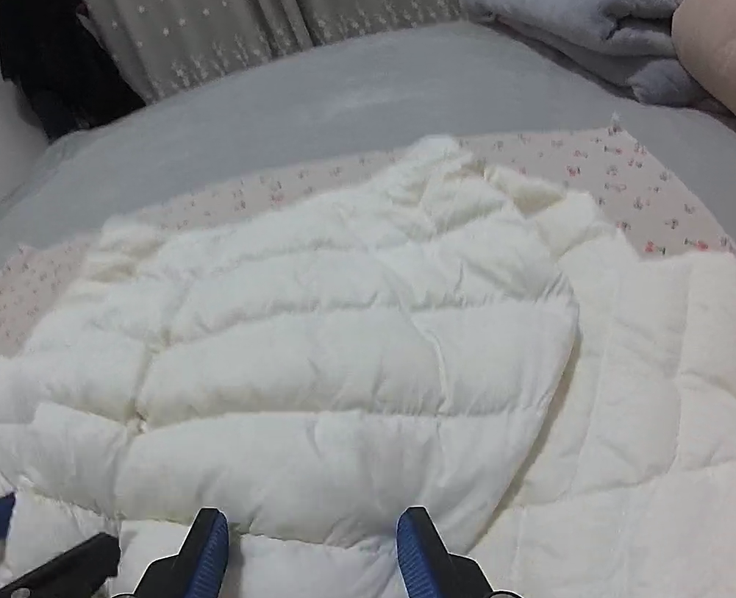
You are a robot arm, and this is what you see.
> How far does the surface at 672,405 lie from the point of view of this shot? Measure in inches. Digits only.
6.0
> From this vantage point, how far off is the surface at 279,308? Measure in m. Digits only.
0.170
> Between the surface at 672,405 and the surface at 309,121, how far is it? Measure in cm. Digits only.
53.8
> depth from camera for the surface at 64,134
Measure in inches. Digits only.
72.0
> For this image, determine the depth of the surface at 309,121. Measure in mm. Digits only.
574
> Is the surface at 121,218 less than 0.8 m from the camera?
yes
